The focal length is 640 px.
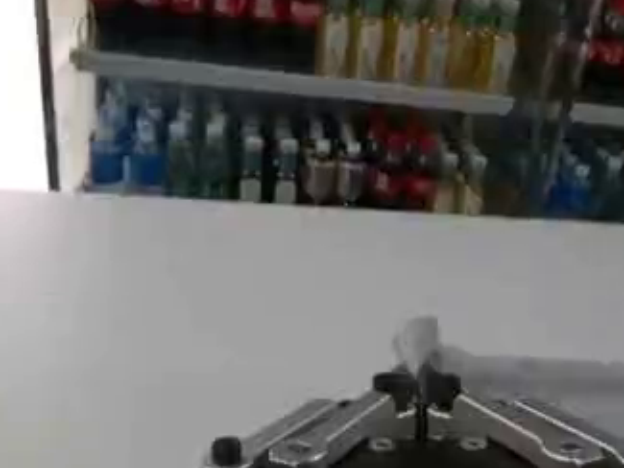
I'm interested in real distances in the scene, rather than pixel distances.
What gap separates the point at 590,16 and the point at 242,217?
3.011 feet

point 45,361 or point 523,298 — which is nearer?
point 45,361

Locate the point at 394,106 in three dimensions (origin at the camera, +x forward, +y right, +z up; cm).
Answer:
(145.8, 19.4, 29.6)

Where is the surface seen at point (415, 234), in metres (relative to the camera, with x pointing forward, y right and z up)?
(0.561, 0.094, -0.001)

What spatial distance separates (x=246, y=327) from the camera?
0.42m

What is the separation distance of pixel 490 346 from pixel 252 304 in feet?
0.55

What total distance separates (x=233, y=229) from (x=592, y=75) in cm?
113.4

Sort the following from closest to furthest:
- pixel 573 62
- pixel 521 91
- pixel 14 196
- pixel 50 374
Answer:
pixel 50 374 < pixel 14 196 < pixel 573 62 < pixel 521 91

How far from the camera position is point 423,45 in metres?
1.27

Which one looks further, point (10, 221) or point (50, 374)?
point (10, 221)

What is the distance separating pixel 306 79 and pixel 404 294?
86.0 centimetres

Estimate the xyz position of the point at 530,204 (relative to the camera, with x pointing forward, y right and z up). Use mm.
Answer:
(1350, 482, 65)

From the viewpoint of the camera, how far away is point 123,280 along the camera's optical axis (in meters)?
0.46

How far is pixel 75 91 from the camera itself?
4.197 feet

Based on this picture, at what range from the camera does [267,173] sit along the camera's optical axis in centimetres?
136.8

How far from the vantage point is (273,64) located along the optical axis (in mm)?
1258

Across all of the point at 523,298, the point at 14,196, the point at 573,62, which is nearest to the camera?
the point at 523,298

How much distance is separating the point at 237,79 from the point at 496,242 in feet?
2.65

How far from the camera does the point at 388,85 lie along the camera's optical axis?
4.214 ft

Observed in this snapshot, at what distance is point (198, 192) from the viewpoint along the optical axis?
134.9 centimetres

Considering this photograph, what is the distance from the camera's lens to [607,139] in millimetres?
1570

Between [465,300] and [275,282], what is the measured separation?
0.14 meters

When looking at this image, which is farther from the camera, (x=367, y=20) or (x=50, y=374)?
(x=367, y=20)
